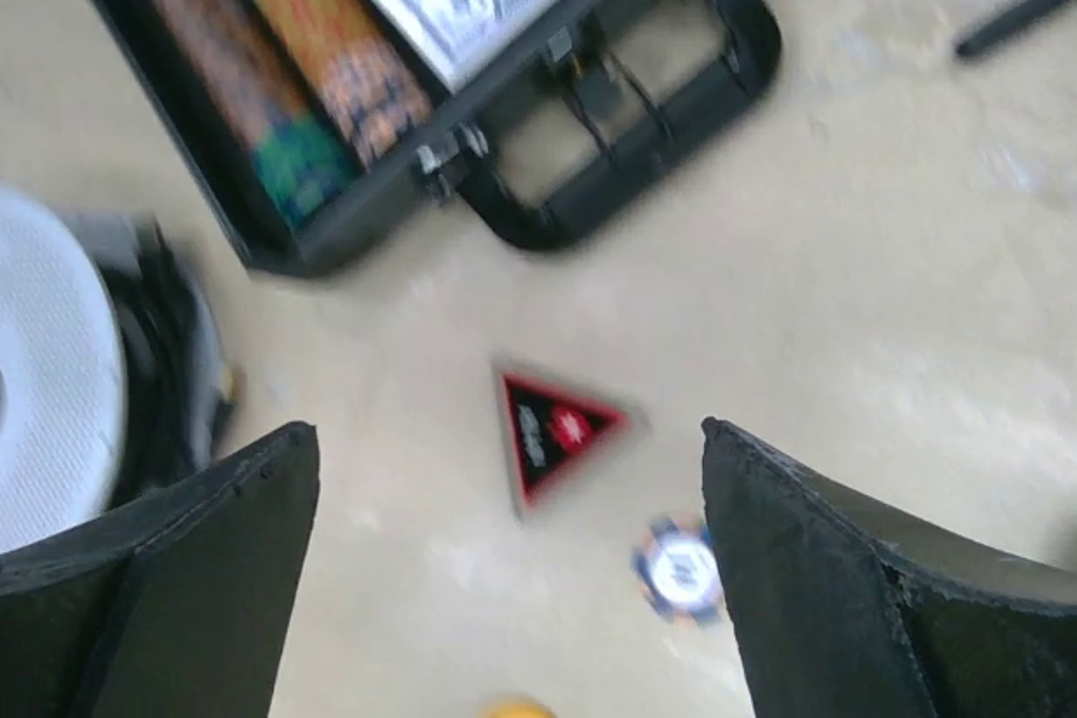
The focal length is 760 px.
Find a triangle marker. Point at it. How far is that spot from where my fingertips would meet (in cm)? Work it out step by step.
Where the fingertips would meet: at (506, 444), depth ~ 14.8 cm
Triangle marker: at (565, 420), depth ~ 31.6 cm
Ahead = object depth - fingertip depth = 31.6 - 14.8 = 16.8 cm
Right of the fingertips ~ 2.2 cm
Down from the fingertips ~ 2.0 cm
Distance = sqrt(ahead**2 + right**2 + down**2) = sqrt(16.8**2 + 2.2**2 + 2.0**2) = 17.1 cm
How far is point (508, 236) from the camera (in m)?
0.312
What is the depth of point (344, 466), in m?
0.357
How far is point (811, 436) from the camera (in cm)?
29.0
